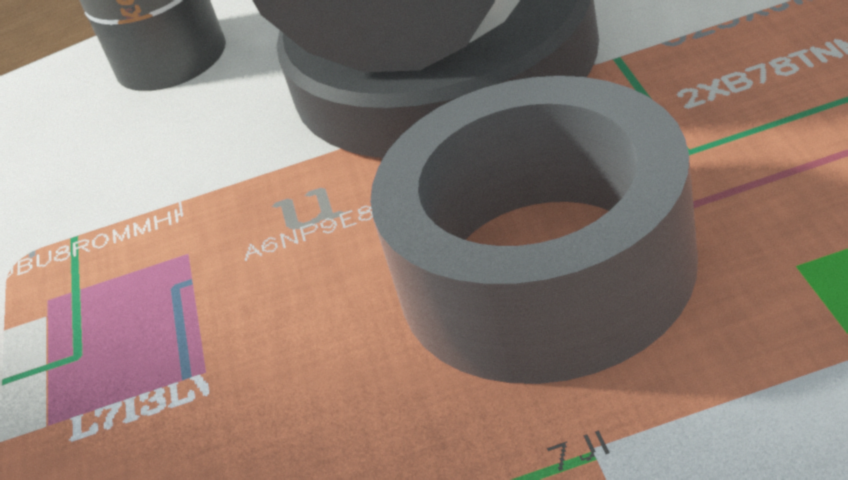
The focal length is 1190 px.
**Question:** Find the distance between point column 488, row 234 and point column 562, row 351. Use cm. Digits only.
**Answer:** 8.5

**Question:** How far back from the lens is point column 364, row 168, in cm? Digits only.
**Answer:** 51.2

**Question:** Where along the depth axis is point column 562, row 351, counting from the camera, in cm? Digits only.
**Answer:** 39.1

**Question:** Find the depth of point column 302, row 18. Use cm. Digits only.
**Answer:** 48.3

**Question:** How far away from the viewer does point column 489, row 43 sit, in cm? Digits only.
**Answer:** 49.9

**Question:** Could you tell me how far apart point column 302, row 18 and point column 376, row 122 really are, in cm? Digits only.
**Answer:** 5.2

**Question:** does the camera sit more than 40cm from point column 376, row 122
True or false?
**Answer:** True.

